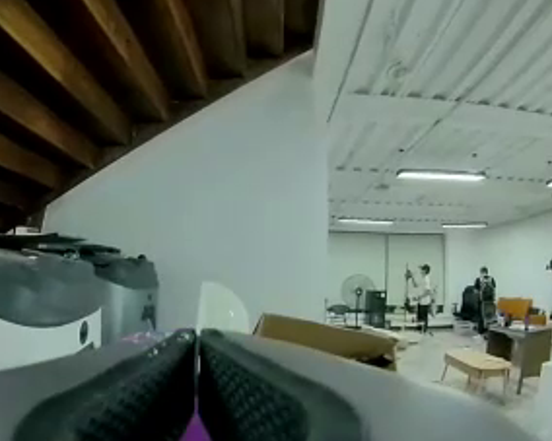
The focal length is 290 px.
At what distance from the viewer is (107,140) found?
1.511 m

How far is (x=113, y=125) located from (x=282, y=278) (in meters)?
1.300

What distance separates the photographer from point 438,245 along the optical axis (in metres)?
5.134

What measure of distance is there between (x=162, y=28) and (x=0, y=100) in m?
0.768

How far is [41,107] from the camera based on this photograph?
101.8cm

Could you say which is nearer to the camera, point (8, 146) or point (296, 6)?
point (8, 146)

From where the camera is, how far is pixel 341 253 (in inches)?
197.14

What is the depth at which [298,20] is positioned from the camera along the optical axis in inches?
62.10

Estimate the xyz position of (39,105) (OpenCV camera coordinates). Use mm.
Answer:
(-1073, -527, 1004)

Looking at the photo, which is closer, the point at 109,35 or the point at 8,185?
the point at 109,35

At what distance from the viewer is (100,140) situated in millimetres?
1495

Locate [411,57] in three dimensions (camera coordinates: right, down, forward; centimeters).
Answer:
(104.2, -115.1, 196.1)

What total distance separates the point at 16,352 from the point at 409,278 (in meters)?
5.437

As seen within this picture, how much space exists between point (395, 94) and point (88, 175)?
8.316 feet

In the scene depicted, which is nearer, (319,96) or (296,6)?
(296,6)

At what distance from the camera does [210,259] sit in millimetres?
1647

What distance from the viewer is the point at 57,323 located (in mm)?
439
